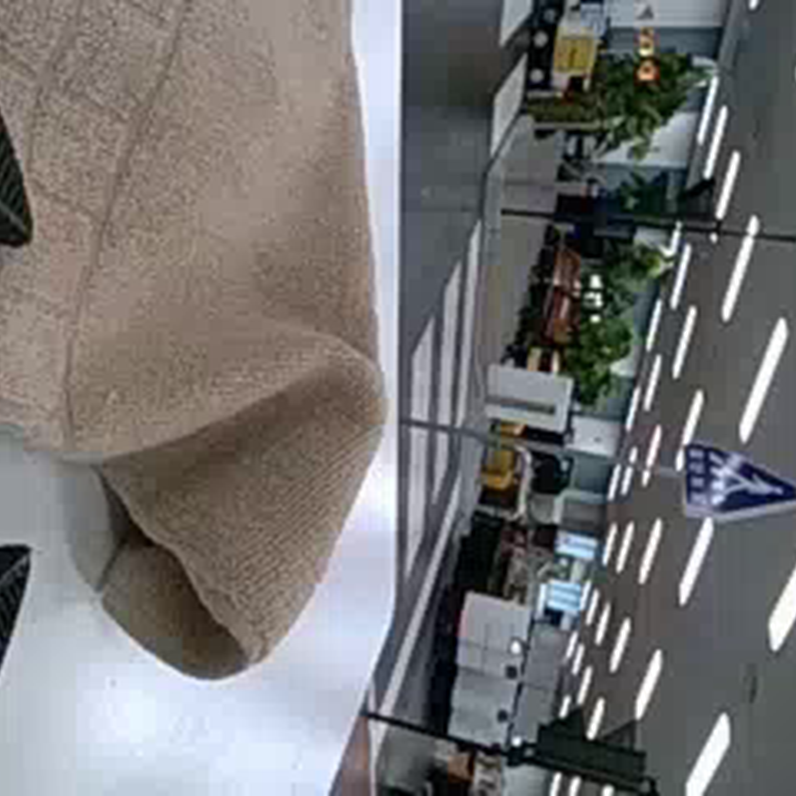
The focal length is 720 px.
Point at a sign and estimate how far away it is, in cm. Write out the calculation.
Location: (734, 489)
Edge pixels: (684, 482), (791, 482)
Size in the image = 791 - 684 = 107 px
Real size ~ 45.7 cm
Depth = focal length * real size / size in the image = 720 * 45.7 / 107 = 307.5 cm
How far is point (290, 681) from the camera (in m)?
0.636
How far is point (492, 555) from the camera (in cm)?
950.3
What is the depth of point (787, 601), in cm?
493.6
